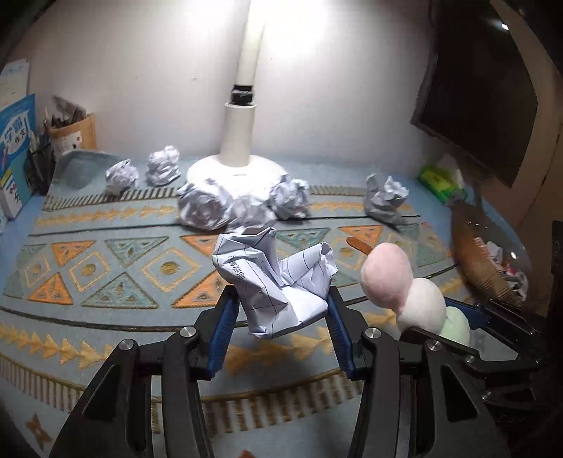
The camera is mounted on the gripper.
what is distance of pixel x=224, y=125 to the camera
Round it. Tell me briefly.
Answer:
In camera coordinates, pixel x=224, y=125 has a depth of 29 centimetres.
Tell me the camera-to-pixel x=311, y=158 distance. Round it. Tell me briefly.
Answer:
Seen from the camera, pixel x=311, y=158 lies at a depth of 43 centimetres.
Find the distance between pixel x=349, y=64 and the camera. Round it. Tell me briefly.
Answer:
The depth of pixel x=349, y=64 is 30 centimetres.
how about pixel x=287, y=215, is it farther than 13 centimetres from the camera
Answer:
yes
